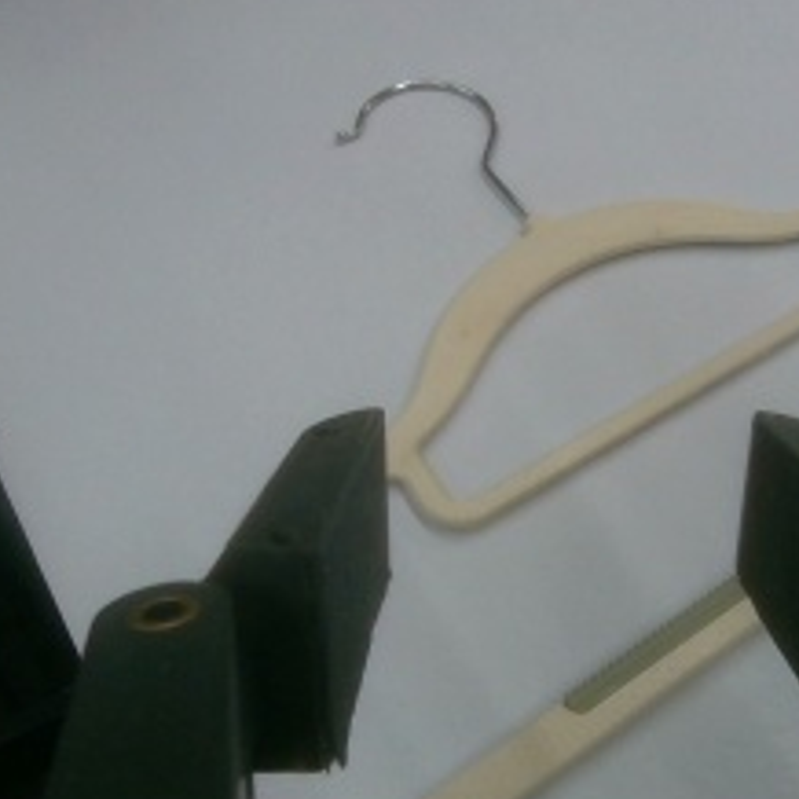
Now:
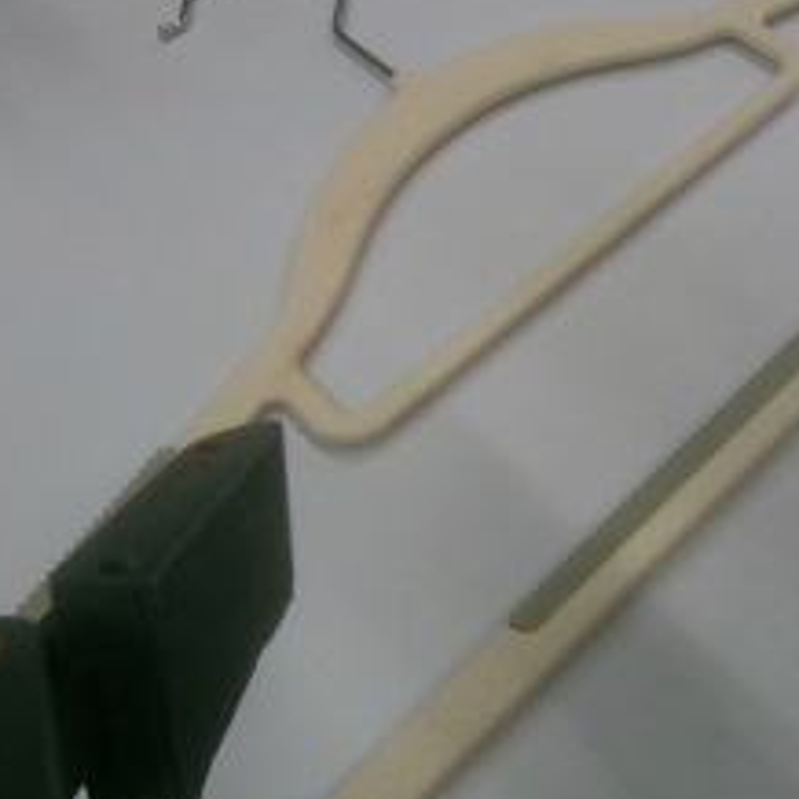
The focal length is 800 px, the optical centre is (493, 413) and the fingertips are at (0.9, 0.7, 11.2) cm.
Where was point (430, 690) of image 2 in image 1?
[489, 747]
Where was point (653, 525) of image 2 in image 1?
[691, 644]
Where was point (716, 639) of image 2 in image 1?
[728, 748]
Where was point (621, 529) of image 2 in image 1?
[666, 642]
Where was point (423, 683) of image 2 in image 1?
[486, 739]
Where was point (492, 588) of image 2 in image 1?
[553, 671]
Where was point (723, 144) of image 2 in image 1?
[793, 331]
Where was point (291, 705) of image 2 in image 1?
[376, 736]
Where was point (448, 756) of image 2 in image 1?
out of view
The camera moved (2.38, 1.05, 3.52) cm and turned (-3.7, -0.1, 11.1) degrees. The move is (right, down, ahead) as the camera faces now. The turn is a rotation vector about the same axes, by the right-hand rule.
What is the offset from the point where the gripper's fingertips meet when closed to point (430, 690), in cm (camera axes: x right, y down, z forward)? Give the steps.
Same point in image 1: (489, 747)
Lens distortion: small
With the camera's turn undone = (489, 747) rotated by (3.7, 0.1, -11.1) degrees = (548, 683)
Shift in x = 548 - 430 = 118 px
Pixels from centre = 548 - 493 = 55 px
Depth = (focal length × move right - pixels from centre × move ahead) / shift = (800 × 2.38 - 55 × 3.52) / 118 = (1904 - 193.6) / 118 = 1710.4 / 118 = 14.5 cm
Right of the camera = (x - centre x) × depth / focal length = (430 - 493) × 14.5 / 800 = -1.1 cm
Down from the camera = (y - centre y) × depth / focal length = (690 - 413) × 14.5 / 800 = 5.0 cm
From the fingertips = (right, down, depth) - fingertips = (-1.1, 5.0, 14.5) - (0.9, 0.7, 11.2) = (-2.0, 4.3, 3.3) cm
Between the fingers? no
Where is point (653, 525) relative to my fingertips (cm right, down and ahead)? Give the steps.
Same point in image 1: (691, 644)
Lens distortion: small
With the camera's turn undone = (691, 644) rotated by (3.7, 0.1, -11.1) degrees = (725, 548)
Shift in x = 725 - 653 = 72 px
Pixels from centre = 725 - 493 = 232 px
Depth = (focal length × move right - pixels from centre × move ahead) / shift = (800 × 2.38 - 232 × 3.52) / 72 = (1904 - 816.64) / 72 = 1087.36 / 72 = 15.1 cm
Right of the camera = (x - centre x) × depth / focal length = (653 - 493) × 15.1 / 800 = 3.0 cm
Down from the camera = (y - centre y) × depth / focal length = (525 - 413) × 15.1 / 800 = 2.1 cm
From the fingertips = (right, down, depth) - fingertips = (3.0, 2.1, 15.1) - (0.9, 0.7, 11.2) = (2.1, 1.4, 3.9) cm
Between the fingers? no
